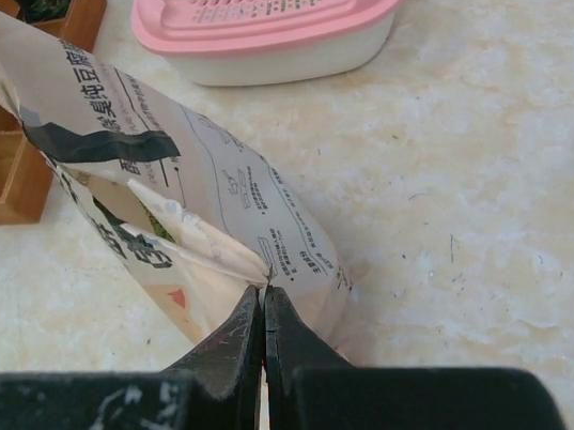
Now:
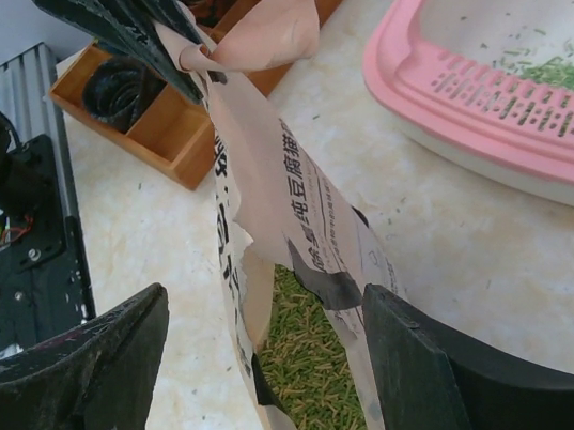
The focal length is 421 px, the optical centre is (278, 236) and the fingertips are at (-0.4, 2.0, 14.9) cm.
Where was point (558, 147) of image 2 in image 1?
[301, 16]
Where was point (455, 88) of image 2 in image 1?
[212, 14]
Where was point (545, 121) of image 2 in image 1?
[284, 5]
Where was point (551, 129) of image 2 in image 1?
[290, 7]
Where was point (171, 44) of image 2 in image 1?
out of view
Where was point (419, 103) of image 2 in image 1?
[189, 37]
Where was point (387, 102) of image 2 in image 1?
[165, 49]
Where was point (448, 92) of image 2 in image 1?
[207, 19]
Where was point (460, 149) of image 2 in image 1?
[238, 56]
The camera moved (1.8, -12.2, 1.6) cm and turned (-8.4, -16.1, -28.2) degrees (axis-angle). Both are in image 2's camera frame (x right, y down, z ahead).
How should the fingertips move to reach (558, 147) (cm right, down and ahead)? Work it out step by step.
In image 1: (301, 16)
Lens distortion: small
Corrected for the turn = (301, 16) rotated by (8.4, 16.1, 28.2) degrees = (571, -17)
Parallax in y = -17 − 147 = -164 px
Pixels from centre = -17 − 236 = -253 px
Depth = (focal length × move down − pixels from centre × move ahead) ÷ parallax = (421 × (-12.2) − (-253) × 1.6) ÷ (-164) = (-5136.2 − (-404.8)) ÷ (-164) = -4731.4 ÷ (-164) = 28.8 cm
Right of the camera ≈ 19.4 cm
Down from the camera ≈ -6.2 cm
From the fingertips = (right, down, depth) − fingertips = (19.4, -6.2, 28.8) − (-0.4, 2.0, 14.9) = (19.8, -8.2, 13.9) cm
If I closed now, would that point be between the fingertips? no
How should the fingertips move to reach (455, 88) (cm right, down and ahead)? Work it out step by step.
In image 1: (212, 14)
Lens distortion: small
Corrected for the turn = (212, 14) rotated by (8.4, 16.1, 28.2) degrees = (471, -55)
Parallax in y = -55 − 88 = -143 px
Pixels from centre = -55 − 236 = -291 px
Depth = (focal length × move down − pixels from centre × move ahead) ÷ parallax = (421 × (-12.2) − (-291) × 1.6) ÷ (-143) = (-5136.2 − (-465.6)) ÷ (-143) = -4670.6 ÷ (-143) = 32.7 cm
Right of the camera ≈ 13.9 cm
Down from the camera ≈ -11.7 cm
From the fingertips = (right, down, depth) − fingertips = (13.9, -11.7, 32.7) − (-0.4, 2.0, 14.9) = (14.3, -13.7, 17.8) cm
If I closed now, would that point be between the fingertips? no
